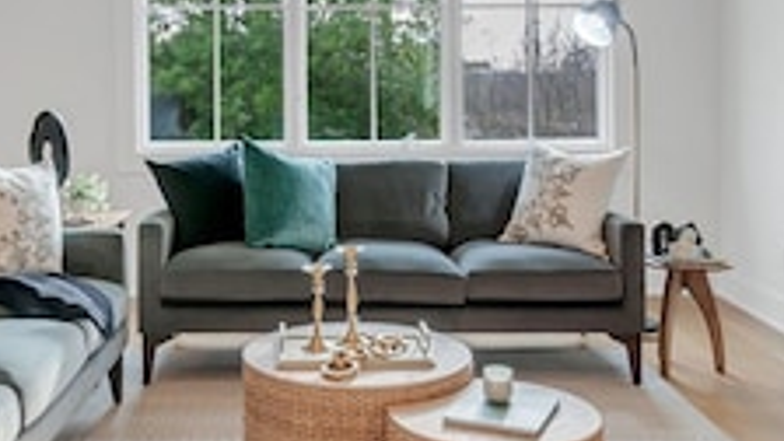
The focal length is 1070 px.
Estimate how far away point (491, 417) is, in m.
2.617
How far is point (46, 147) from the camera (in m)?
4.438
